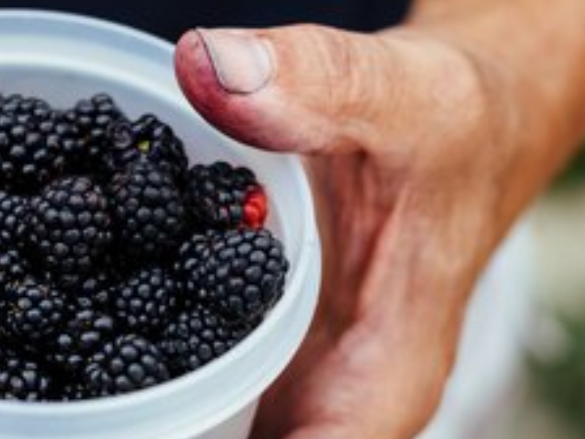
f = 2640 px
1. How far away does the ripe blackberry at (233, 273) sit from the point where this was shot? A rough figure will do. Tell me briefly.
20 inches or so.
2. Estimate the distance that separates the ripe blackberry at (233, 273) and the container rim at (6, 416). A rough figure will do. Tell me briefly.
About 2 inches apart.
